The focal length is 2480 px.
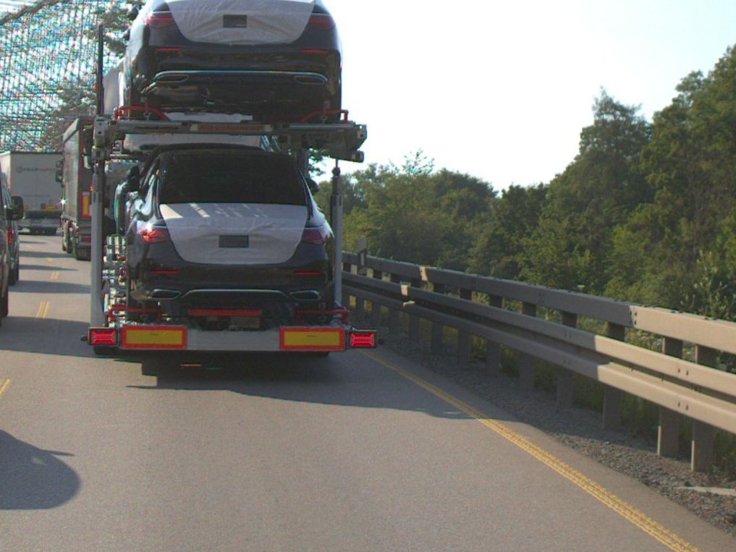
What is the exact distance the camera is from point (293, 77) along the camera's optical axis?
2115 cm

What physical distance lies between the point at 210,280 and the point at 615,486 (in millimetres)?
7752

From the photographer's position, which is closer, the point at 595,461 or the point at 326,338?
the point at 595,461

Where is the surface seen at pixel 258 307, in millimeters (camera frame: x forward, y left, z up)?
(23169, 1021, -286)

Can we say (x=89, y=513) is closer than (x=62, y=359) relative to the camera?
Yes

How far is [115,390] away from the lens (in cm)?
2072

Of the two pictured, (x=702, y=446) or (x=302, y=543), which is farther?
(x=702, y=446)

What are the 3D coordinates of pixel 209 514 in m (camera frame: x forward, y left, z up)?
(12.42, 0.80, -1.19)

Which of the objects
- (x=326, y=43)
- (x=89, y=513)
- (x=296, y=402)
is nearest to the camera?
(x=89, y=513)

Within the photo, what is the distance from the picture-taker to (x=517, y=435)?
17053 millimetres

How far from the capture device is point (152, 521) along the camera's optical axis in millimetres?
12175

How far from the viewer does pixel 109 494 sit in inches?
522

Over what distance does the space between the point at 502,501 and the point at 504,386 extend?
874cm

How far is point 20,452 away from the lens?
15242 millimetres

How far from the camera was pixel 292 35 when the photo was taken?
21015 mm

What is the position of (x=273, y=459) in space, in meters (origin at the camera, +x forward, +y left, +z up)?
(15.14, 0.58, -1.11)

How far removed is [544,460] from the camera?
1543 centimetres

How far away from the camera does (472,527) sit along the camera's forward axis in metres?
12.1

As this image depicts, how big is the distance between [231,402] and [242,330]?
3633 mm

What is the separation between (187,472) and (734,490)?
123 inches

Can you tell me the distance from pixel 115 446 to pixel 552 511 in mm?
4120

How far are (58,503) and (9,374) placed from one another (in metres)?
9.68

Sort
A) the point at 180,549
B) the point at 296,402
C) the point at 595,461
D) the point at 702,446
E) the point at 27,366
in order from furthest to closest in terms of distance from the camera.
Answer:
the point at 27,366, the point at 296,402, the point at 702,446, the point at 595,461, the point at 180,549
